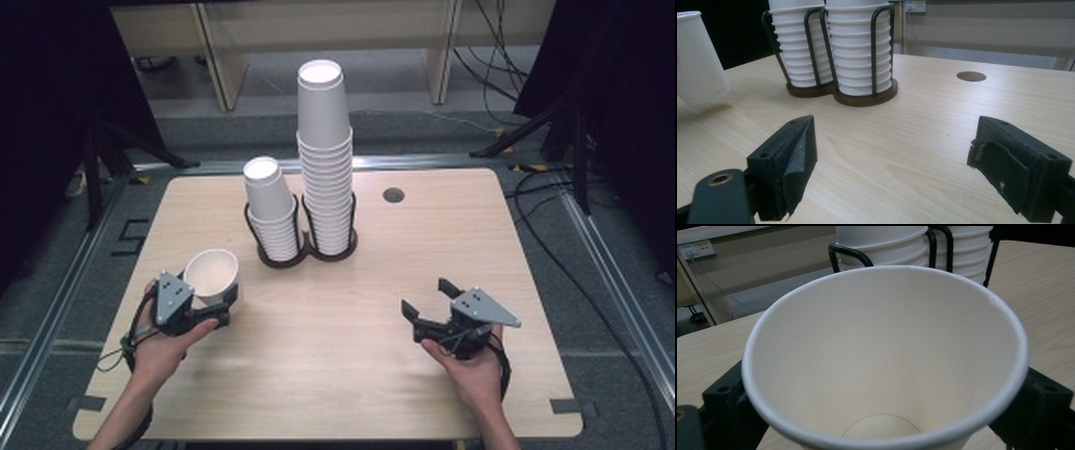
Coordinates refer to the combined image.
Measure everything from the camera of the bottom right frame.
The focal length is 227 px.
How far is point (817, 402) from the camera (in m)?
0.10
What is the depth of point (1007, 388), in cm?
5.0
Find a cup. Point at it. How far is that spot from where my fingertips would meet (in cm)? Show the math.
Where the fingertips would meet: at (875, 354), depth ~ 11.4 cm
Cup: at (886, 366), depth ~ 11.6 cm
Ahead = object depth - fingertip depth = 11.6 - 11.4 = 0.2 cm
Right of the fingertips ~ 0.6 cm
Down from the fingertips ~ 0.6 cm
Distance = sqrt(ahead**2 + right**2 + down**2) = sqrt(0.2**2 + 0.6**2 + 0.6**2) = 0.9 cm
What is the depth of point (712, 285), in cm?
137.9
